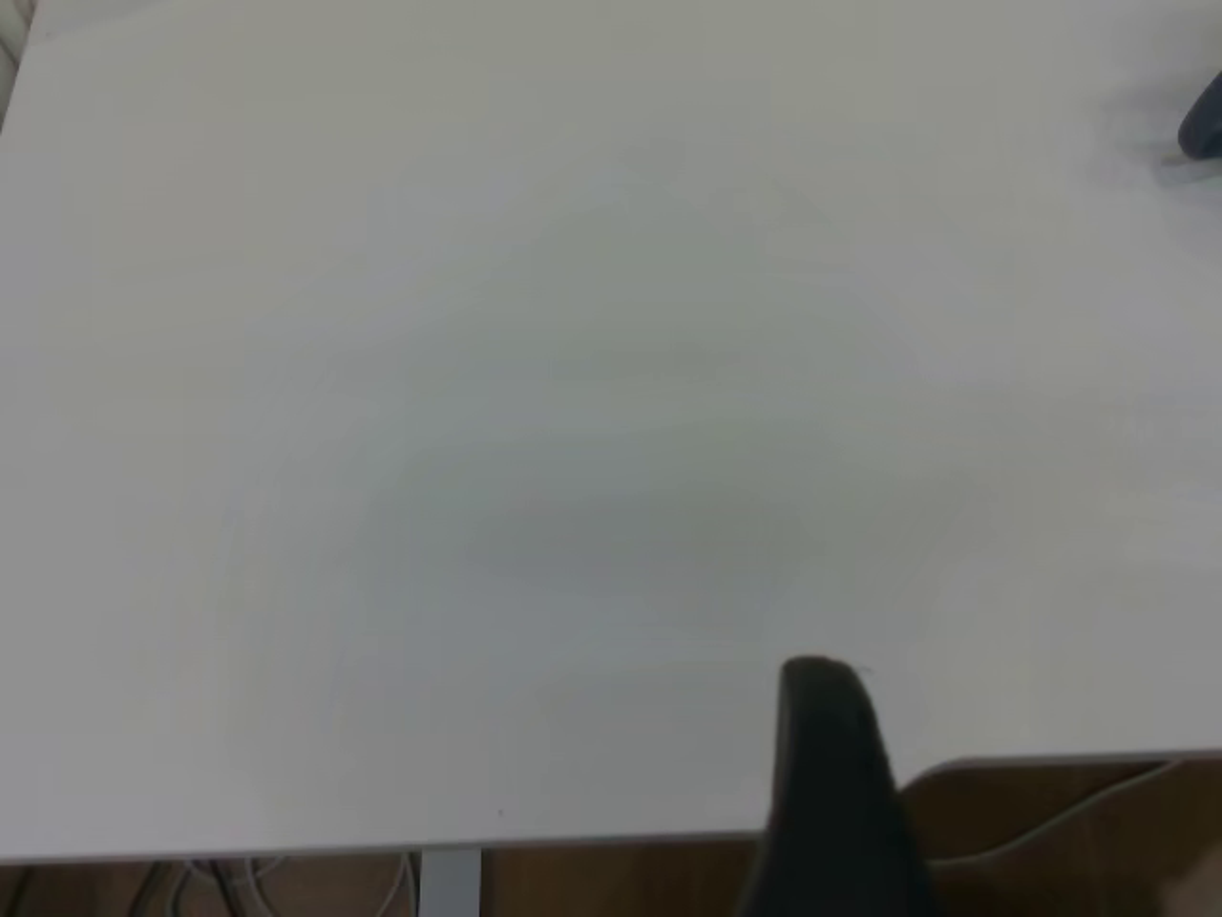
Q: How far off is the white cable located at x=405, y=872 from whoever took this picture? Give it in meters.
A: 1.203 metres
